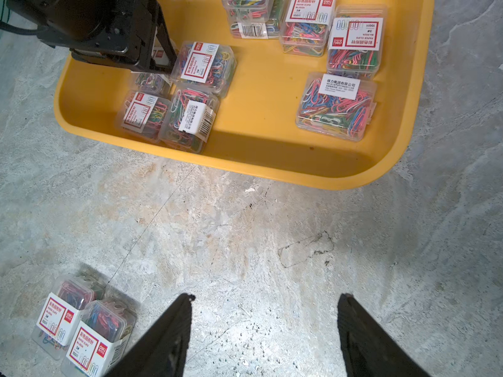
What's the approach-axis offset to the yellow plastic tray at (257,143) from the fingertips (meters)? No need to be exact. 0.18 meters
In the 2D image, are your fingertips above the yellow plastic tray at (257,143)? no
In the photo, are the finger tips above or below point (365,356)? above
